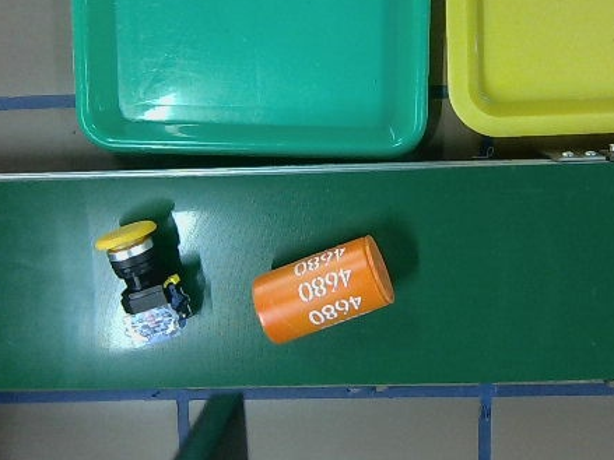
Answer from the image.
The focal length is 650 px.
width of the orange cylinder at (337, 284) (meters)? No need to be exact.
I'd say 0.05 meters.
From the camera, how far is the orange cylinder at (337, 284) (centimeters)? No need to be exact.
Estimated at 41 centimeters.
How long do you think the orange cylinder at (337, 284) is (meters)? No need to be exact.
Maybe 0.09 meters.
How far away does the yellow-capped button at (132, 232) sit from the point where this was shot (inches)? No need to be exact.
Around 16 inches.
